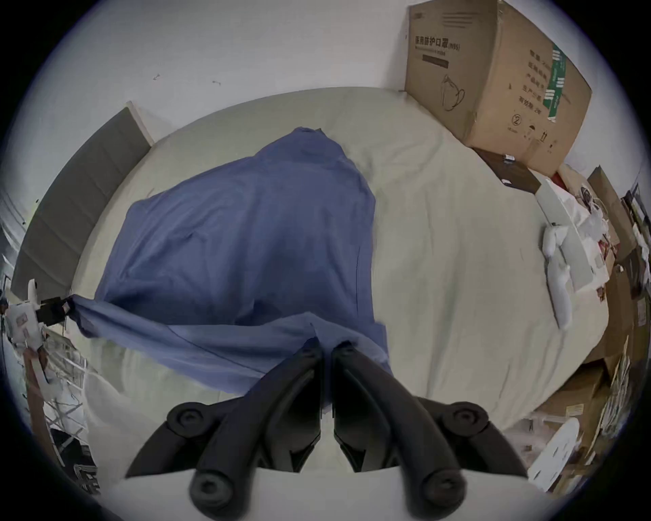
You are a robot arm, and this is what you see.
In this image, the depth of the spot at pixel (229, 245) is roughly 25.9cm.
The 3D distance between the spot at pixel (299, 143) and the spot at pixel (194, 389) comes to 43.8cm.
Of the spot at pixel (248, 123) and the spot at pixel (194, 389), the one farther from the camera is the spot at pixel (248, 123).
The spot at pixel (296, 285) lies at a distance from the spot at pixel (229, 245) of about 12.4cm.
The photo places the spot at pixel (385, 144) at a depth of 36.6cm.
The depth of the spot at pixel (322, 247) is 24.4cm.
